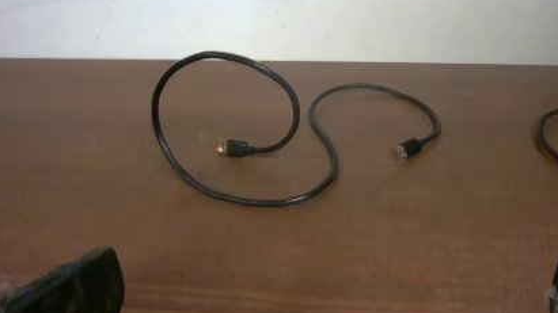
Input: Left or right of the claw is the plug at (x=407, y=148)?
Output: right
Input: In the direction the gripper is pointing, how far off is the plug at (x=407, y=148)? Roughly is fine.
Output: 304mm
